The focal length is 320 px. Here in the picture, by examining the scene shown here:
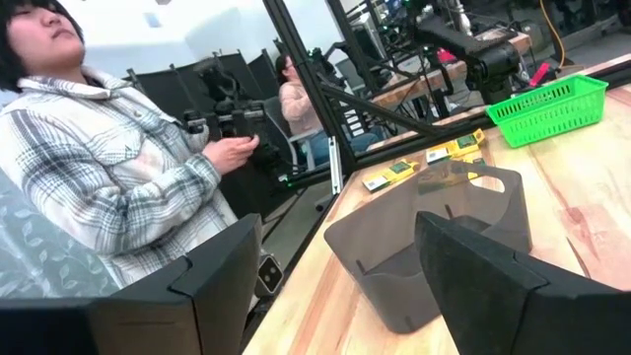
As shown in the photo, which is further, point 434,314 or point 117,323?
point 434,314

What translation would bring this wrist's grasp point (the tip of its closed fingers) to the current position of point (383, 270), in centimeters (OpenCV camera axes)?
(7.5, 9.8, 29.7)

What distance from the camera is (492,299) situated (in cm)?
7.1

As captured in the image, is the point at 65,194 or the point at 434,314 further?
the point at 65,194

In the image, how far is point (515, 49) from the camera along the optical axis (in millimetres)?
600

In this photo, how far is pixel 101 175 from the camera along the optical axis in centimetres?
64.3

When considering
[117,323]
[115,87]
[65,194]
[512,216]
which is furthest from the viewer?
[115,87]

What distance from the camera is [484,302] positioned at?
74mm

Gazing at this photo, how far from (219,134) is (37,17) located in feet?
1.50

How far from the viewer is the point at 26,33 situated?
2.213 feet

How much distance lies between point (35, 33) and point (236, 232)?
35.28 inches

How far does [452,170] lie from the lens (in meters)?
0.40

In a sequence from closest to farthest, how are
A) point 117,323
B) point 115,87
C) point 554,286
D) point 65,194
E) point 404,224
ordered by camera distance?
point 117,323 < point 554,286 < point 404,224 < point 65,194 < point 115,87

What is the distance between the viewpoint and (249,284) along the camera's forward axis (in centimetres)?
8.5

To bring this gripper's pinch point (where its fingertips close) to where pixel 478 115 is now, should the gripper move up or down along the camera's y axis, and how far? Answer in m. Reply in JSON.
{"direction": "up", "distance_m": 0.152}

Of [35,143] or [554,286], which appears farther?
[35,143]

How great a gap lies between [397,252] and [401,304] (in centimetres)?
12.8

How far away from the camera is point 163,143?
81.1 centimetres

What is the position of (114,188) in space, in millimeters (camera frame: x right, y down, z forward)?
(-409, 20, 644)

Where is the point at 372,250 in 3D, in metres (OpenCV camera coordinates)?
(0.072, 0.092, 0.409)

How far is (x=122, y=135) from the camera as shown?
723mm

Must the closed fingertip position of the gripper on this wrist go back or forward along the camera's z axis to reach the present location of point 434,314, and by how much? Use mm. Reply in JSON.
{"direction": "forward", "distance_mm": 197}

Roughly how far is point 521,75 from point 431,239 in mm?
678

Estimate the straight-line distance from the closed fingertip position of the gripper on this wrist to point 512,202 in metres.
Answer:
0.27

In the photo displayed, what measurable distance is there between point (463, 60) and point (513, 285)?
732mm

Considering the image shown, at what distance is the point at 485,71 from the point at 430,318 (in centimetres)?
50.2

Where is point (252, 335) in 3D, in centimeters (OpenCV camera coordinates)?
(-8.2, 20.2, 41.1)
